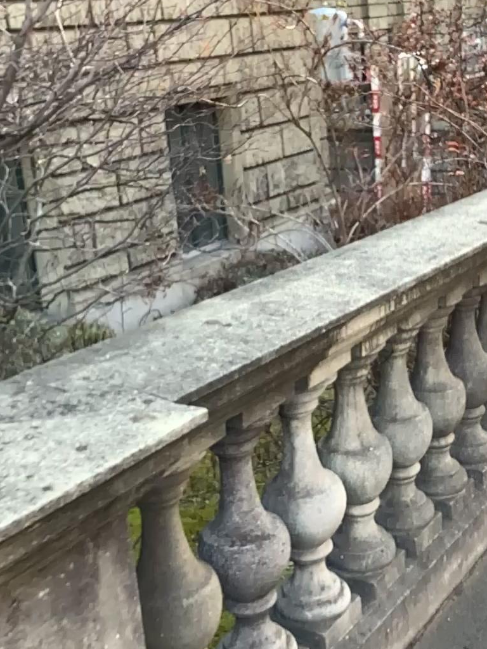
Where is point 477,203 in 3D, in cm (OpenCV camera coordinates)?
(77, -40, 328)

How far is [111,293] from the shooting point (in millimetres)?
2459

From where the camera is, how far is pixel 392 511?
2.78 metres

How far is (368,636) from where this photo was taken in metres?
2.59

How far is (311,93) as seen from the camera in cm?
333

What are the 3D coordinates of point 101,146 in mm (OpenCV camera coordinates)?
(-318, -401, 2295)

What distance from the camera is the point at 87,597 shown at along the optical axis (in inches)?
61.9

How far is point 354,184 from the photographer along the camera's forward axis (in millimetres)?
4183

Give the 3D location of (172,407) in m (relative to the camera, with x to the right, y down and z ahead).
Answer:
(-0.11, 0.13, 1.65)

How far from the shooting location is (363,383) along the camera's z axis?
2.66 m

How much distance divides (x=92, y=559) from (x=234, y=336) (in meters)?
0.56

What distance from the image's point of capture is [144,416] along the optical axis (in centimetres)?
159

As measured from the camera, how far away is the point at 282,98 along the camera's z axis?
325cm

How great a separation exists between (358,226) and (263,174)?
105 cm
